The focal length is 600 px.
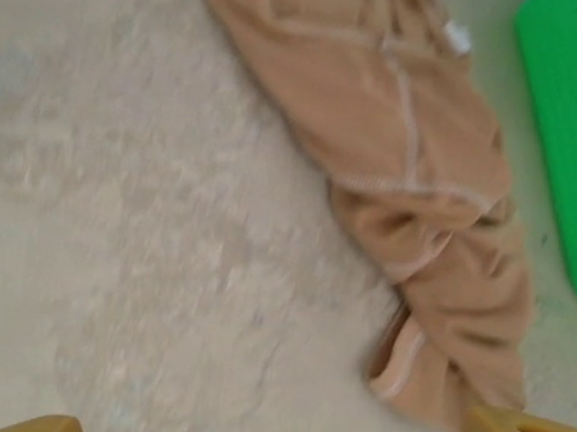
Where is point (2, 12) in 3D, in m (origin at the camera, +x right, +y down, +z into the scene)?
(-0.149, -0.106, 0.301)

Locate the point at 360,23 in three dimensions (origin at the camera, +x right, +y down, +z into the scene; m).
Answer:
(0.047, -0.128, 0.398)

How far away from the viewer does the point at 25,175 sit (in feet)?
0.92

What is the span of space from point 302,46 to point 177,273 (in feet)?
0.55

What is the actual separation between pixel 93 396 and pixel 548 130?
0.44 meters

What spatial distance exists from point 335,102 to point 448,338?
0.16 m

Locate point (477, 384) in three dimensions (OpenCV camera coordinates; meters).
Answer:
(0.120, 0.107, 0.382)

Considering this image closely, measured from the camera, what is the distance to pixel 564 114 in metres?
0.51

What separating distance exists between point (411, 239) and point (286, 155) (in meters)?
0.09

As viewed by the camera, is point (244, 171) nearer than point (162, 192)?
No

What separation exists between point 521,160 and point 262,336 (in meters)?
0.31

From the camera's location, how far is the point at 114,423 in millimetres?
269

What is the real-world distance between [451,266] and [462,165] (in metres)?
0.06

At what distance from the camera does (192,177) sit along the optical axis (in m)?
0.33

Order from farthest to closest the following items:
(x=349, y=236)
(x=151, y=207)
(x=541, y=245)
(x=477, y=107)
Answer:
(x=541, y=245), (x=477, y=107), (x=349, y=236), (x=151, y=207)

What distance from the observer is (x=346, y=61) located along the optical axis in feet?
1.24

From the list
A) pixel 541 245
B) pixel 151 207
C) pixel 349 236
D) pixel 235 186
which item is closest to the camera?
pixel 151 207

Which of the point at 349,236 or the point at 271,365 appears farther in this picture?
the point at 349,236

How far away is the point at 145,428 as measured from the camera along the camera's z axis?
0.904 feet

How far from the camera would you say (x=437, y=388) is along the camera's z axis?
36.7 cm

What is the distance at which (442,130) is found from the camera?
38.2 centimetres

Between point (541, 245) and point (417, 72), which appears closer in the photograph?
point (417, 72)

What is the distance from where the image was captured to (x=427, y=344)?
37.2 cm
